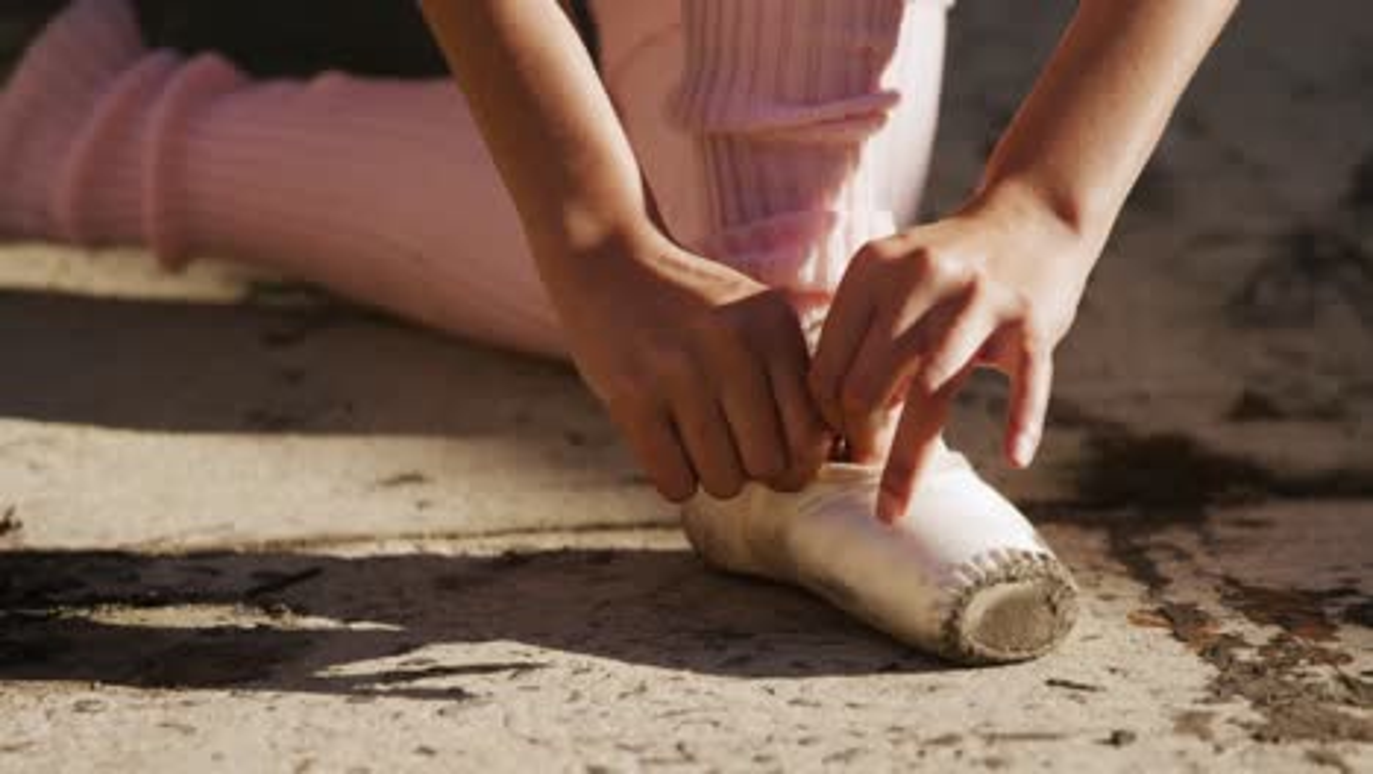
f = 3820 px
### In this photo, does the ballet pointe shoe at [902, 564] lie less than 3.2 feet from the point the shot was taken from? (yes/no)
No.

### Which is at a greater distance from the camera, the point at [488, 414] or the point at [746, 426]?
The point at [488, 414].

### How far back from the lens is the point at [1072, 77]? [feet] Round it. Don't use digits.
Six feet.

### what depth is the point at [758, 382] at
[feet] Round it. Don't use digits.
Five feet.

